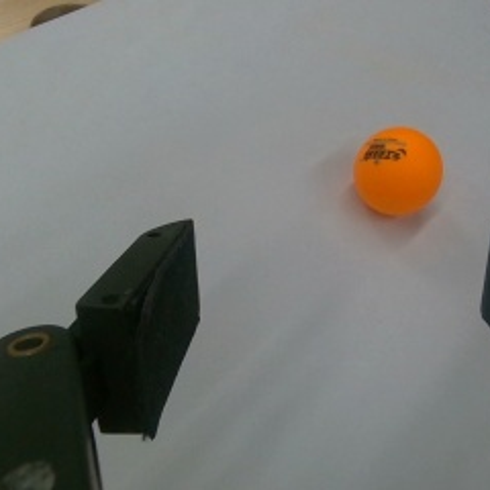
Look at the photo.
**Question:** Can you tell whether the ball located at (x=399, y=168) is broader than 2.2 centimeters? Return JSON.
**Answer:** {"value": true}

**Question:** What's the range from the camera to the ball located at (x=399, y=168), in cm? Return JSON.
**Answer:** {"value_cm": 18.7}

